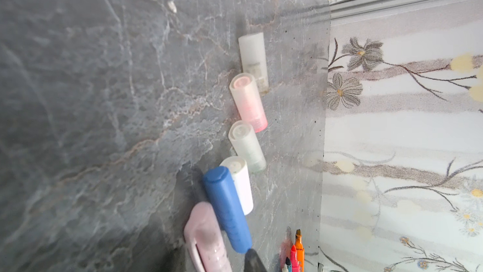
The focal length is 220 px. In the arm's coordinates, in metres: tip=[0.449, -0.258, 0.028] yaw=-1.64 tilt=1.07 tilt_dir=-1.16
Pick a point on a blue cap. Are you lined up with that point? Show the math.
Blue cap: at (225, 207)
Where the gripper would land, going straight down: (199, 252)
Gap right in the picture ≈ 0.013 m
Gap up in the picture ≈ 0.016 m
Picture right, in the arm's axes = (cos(yaw), sin(yaw)) = (cos(-1.64), sin(-1.64)) = (-0.069, -0.998)
Picture up, in the arm's axes = (-sin(yaw), cos(yaw)) = (0.998, -0.069)
Move = gap right · picture right + gap up · picture up = 0.013 · (-0.069, -0.998) + 0.016 · (0.998, -0.069) = (0.015, -0.014) m
New position = tip + move = (0.449, -0.258) + (0.015, -0.014) = (0.464, -0.272) m
Length of the move = √(0.015² + (-0.014)²) = 0.021 m
Lined up (within 0.02 m)? 0.021 ≥ 0.02, so no
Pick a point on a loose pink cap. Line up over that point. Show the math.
Loose pink cap: at (210, 254)
Where the gripper would land, going straight down: (199, 252)
Gap right in the picture ≈ 0.005 m
Gap up in the picture ≈ -0.003 m
Picture right, in the arm's axes = (cos(yaw), sin(yaw)) = (cos(-1.64), sin(-1.64)) = (-0.069, -0.998)
Picture up, in the arm's axes = (-sin(yaw), cos(yaw)) = (0.998, -0.069)
Move = gap right · picture right + gap up · picture up = 0.005 · (-0.069, -0.998) + (-0.003) · (0.998, -0.069) = (-0.003, -0.005) m
New position = tip + move = (0.449, -0.258) + (-0.003, -0.005) = (0.446, -0.263) m
Length of the move = √((-0.003)² + (-0.005)²) = 0.006 m
Lined up already (within 0.02 m)? 0.006 < 0.02, so yes
